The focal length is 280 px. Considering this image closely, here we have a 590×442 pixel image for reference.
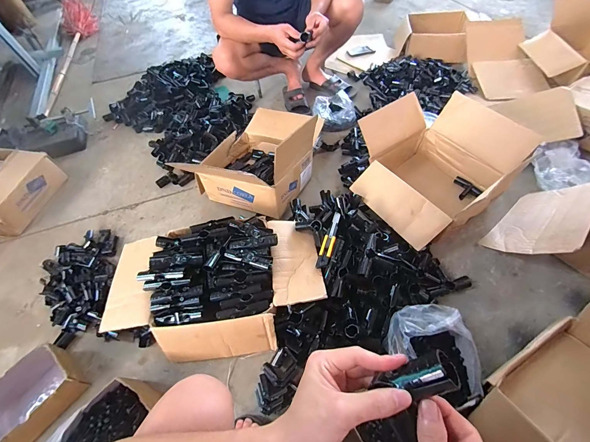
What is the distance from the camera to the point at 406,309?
2.257 feet

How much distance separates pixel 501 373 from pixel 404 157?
2.632 feet

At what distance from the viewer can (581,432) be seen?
61.3 centimetres

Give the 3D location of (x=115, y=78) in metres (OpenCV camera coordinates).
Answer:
(-1.123, -0.894, 1.774)

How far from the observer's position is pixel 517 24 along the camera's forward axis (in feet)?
5.055

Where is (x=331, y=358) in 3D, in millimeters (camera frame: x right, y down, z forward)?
(38, 142, 292)

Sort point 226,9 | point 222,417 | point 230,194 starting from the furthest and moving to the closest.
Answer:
point 226,9
point 230,194
point 222,417

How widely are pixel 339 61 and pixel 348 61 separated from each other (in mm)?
60

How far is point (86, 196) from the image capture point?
115.7 centimetres

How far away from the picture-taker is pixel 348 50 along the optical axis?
69.58 inches

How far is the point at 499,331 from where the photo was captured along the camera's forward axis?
76.5 centimetres

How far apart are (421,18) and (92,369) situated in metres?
2.307

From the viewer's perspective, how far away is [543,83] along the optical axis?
1455mm

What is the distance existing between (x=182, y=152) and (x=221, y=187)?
1.136 ft

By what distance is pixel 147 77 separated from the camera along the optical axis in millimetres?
1491

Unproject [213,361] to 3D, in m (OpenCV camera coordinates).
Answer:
(-0.221, 0.381, 0.766)

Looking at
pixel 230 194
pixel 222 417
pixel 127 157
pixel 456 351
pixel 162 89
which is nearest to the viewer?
pixel 222 417

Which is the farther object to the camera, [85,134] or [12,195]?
[85,134]

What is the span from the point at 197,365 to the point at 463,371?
68.2 centimetres

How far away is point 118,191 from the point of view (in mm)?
1174

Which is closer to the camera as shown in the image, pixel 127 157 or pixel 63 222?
pixel 63 222

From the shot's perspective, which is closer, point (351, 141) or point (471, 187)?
point (471, 187)

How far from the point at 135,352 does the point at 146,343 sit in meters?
0.037
